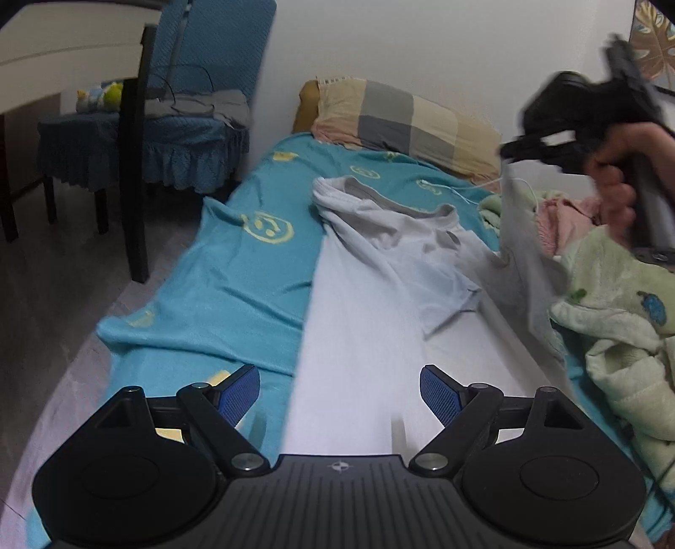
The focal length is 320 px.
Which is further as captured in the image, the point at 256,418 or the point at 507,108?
the point at 507,108

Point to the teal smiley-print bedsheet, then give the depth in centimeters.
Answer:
(236,262), 33.4 centimeters

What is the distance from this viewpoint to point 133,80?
0.442 metres

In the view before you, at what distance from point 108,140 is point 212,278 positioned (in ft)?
2.737

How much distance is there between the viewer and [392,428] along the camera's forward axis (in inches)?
8.40

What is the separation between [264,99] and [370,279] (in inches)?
43.75

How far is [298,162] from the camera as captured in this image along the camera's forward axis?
2.148 ft

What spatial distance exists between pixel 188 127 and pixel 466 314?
877mm

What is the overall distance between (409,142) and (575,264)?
0.647 m

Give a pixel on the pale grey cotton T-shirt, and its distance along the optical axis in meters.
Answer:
[379, 253], 0.364 meters

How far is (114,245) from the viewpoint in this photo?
0.869 meters

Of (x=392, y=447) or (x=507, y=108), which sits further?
(x=507, y=108)

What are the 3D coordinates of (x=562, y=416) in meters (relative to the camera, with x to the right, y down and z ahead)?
(0.070, 0.038, 0.075)

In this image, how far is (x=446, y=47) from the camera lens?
2.914 feet

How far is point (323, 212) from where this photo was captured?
0.430 m

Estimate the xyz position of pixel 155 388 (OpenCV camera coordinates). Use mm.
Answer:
(-143, 71, 208)

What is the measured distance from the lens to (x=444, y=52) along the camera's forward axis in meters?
0.902

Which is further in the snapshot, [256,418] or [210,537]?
[256,418]

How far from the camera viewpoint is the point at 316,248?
395 mm
